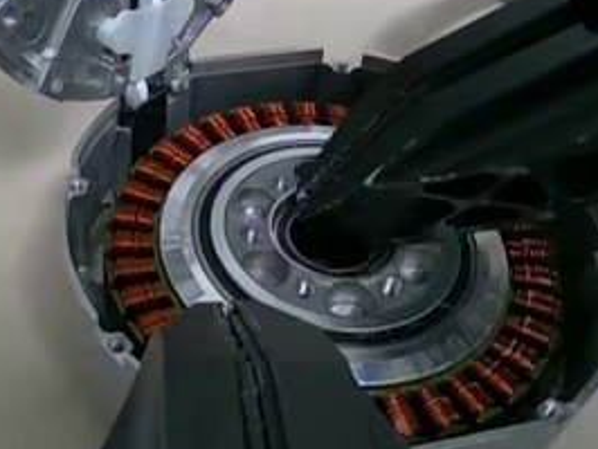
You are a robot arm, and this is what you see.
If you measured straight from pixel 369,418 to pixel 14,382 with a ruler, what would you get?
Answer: ~3.7 in
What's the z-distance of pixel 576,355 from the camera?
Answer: ~5.8 in
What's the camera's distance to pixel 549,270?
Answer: ~6.2 in
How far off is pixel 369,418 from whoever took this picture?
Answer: ~2.9 in
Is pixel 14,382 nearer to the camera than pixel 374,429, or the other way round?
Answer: pixel 374,429
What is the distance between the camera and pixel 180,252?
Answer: ~5.7 in
